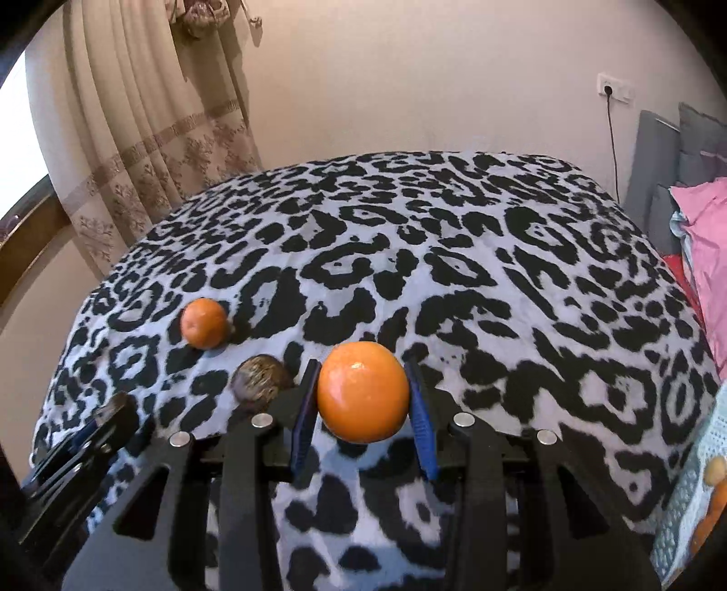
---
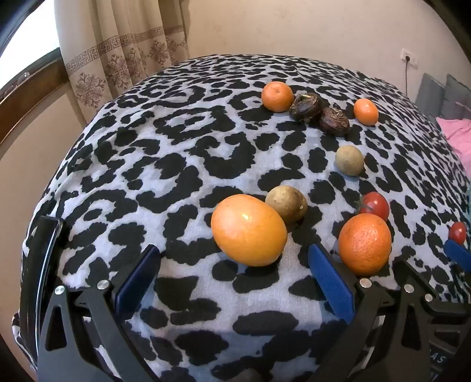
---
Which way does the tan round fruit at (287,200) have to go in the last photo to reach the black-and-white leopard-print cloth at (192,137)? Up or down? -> Up
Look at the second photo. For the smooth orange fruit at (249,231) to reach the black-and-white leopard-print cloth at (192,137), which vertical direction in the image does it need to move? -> Up
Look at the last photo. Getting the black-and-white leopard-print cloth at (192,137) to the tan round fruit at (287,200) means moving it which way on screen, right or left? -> Right
